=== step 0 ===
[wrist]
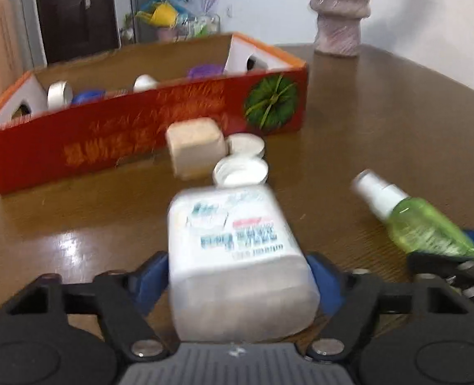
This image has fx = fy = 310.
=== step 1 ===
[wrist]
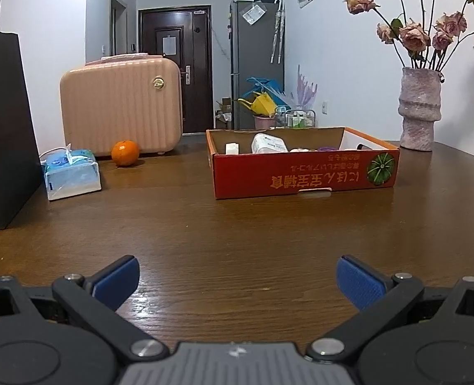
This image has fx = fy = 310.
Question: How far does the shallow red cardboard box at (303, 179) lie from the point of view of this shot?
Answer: 46.5 centimeters

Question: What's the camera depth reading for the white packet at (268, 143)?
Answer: 55.3 centimeters

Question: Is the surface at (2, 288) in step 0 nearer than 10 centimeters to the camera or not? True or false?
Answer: false

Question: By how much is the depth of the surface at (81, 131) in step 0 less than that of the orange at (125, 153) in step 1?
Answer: 39.4 centimeters

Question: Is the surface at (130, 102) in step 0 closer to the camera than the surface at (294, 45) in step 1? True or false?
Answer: true

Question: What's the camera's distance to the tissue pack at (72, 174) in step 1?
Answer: 46.7 centimeters

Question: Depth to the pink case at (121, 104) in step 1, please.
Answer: 65.5 centimeters

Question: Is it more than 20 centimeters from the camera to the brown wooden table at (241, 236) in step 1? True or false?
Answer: true

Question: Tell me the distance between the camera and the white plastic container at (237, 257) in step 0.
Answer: 12.5 centimeters

